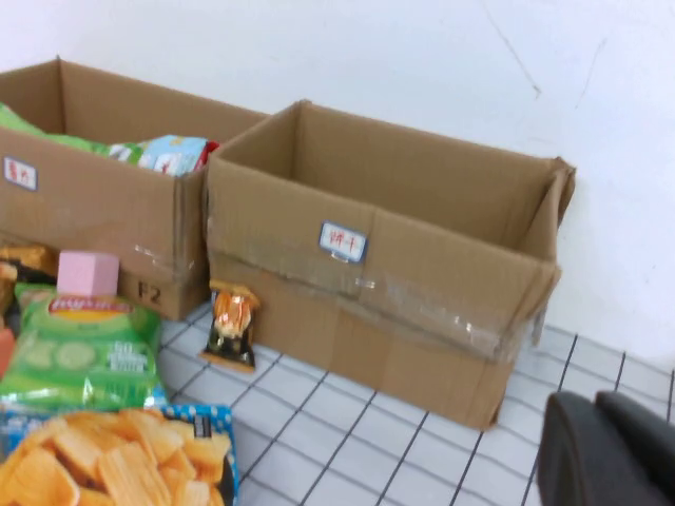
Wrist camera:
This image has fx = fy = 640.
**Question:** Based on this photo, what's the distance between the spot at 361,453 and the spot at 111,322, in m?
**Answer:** 0.226

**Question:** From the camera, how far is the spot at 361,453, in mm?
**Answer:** 520

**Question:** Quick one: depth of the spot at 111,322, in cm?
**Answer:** 51.1

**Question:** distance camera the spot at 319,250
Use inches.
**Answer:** 20.0

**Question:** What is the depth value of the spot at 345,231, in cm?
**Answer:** 48.7

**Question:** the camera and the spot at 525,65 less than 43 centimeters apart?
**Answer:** No.

